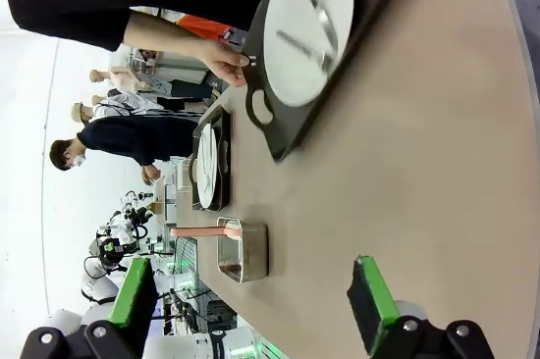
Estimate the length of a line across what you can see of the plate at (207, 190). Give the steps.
Physical span ~ 25.6 cm
Edges: (206, 124), (206, 207)
Apparent span = 207 - 124 = 83 px
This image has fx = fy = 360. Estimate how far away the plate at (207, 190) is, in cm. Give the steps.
Distance from the camera = focal length * physical span / apparent span = 360 * 25.6 / 83 = 111.0 cm
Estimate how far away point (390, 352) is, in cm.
8.3
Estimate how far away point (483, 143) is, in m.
0.26
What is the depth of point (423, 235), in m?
0.32
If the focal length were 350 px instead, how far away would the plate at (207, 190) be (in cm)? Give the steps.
Distance from the camera = focal length * physical span / apparent span = 350 * 25.6 / 83 = 108.0 cm
